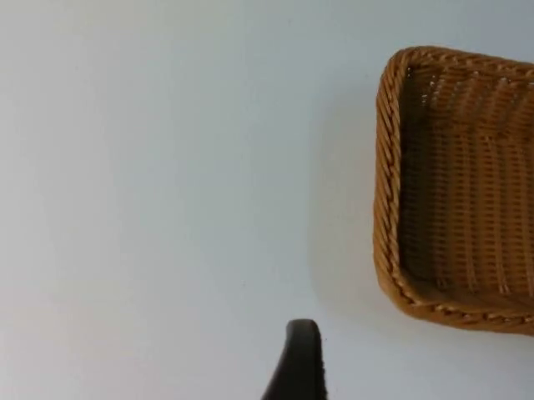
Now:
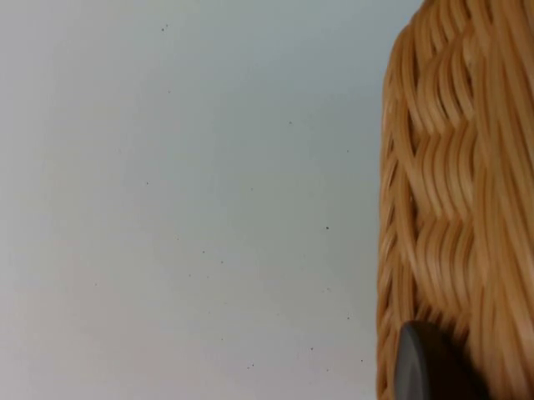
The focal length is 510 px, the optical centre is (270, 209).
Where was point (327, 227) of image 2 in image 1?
hidden
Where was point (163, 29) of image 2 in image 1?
[290, 15]
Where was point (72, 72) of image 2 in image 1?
[237, 36]
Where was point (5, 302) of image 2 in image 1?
[194, 150]
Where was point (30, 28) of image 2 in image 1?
[216, 13]
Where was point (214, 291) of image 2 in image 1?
[312, 162]
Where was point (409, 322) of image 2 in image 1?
on the gripper
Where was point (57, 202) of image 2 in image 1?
[225, 103]
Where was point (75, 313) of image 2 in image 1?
[231, 162]
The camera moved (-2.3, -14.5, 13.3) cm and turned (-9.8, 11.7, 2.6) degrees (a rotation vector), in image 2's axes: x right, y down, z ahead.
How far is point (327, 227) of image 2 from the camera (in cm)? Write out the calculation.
In image 1: hidden, so can't triangulate
Depth by eye: about 27.3 cm
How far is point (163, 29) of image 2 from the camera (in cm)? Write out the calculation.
In image 1: (290, 15)
Lens distortion: small
Without the rotation = (290, 15) rotated by (9.8, -11.7, -2.6) degrees = (170, -96)
Shift in y = -96 - 29 = -125 px
Pixels from centre = -96 - 209 = -305 px
Depth = (focal length * move down - pixels from centre * move ahead) / shift = (510 * (-14.5) - (-305) * 13.3) / (-125) = (-7395 - (-4056.5)) / (-125) = -3338.5 / (-125) = 26.7 cm
